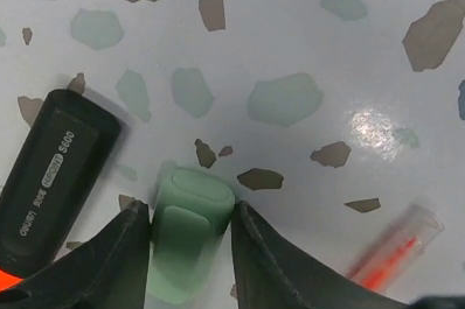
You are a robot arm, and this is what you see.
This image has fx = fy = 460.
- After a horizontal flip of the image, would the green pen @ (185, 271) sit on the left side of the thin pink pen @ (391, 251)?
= no
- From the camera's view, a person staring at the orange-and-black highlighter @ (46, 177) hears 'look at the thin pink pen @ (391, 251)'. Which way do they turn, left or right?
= right
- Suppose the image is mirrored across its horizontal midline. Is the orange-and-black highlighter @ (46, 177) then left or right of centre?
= left
